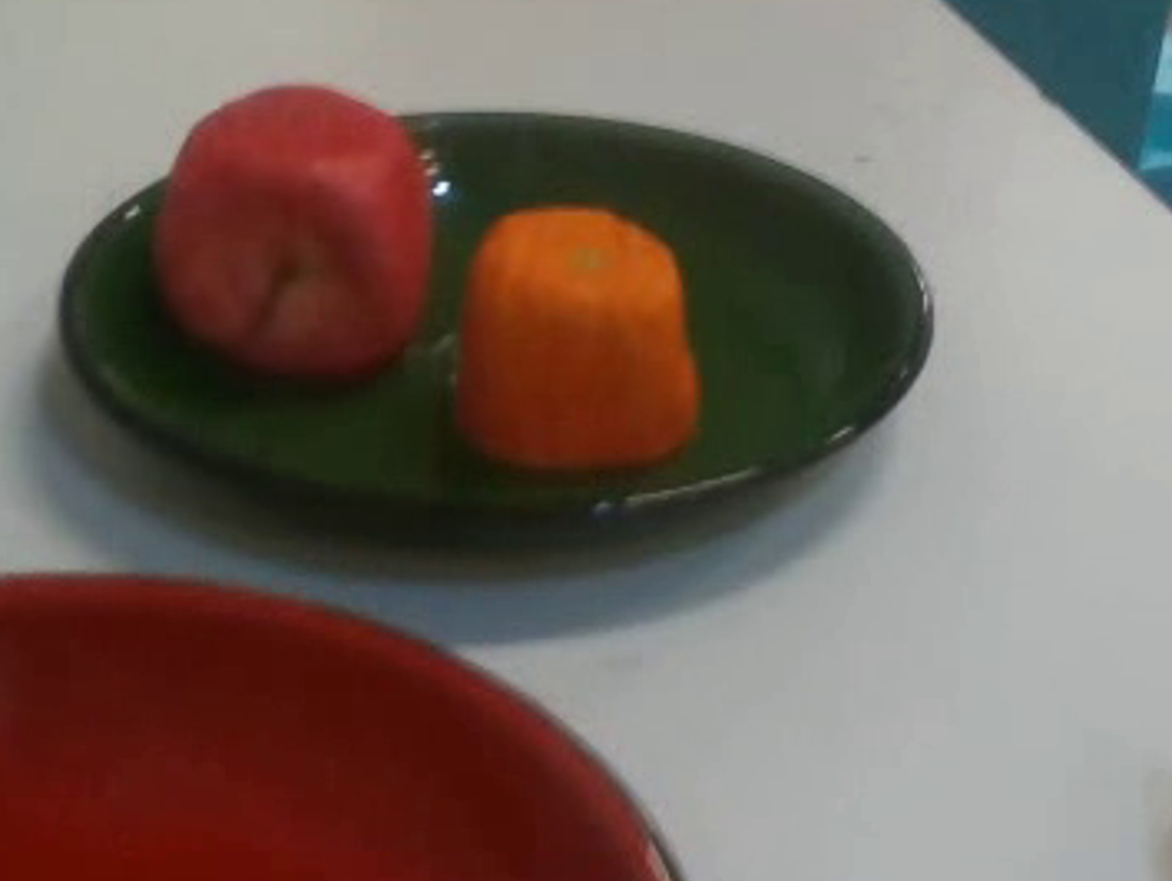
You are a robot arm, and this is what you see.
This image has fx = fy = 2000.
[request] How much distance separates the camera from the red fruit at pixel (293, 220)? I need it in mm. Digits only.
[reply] 499
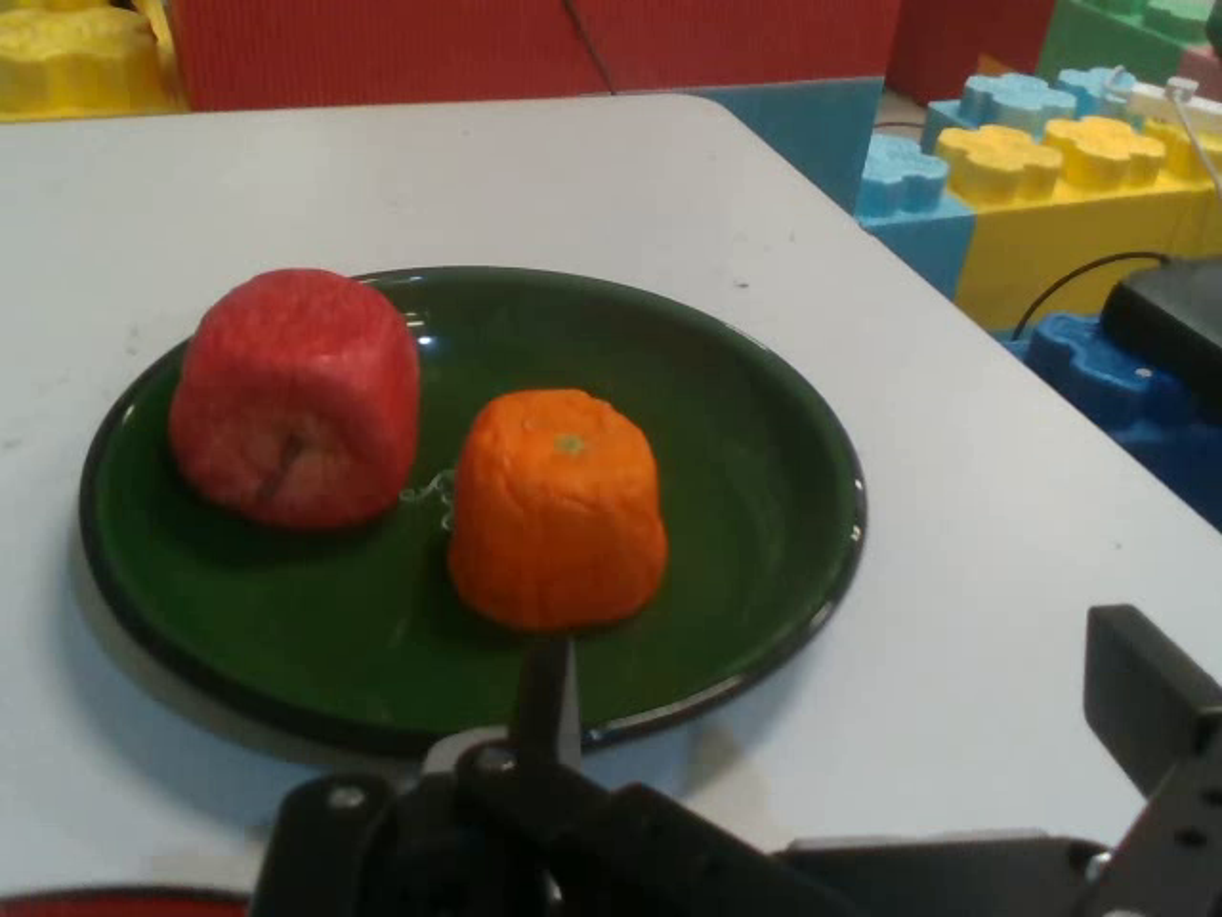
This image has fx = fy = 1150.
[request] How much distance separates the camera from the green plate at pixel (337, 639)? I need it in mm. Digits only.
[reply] 313
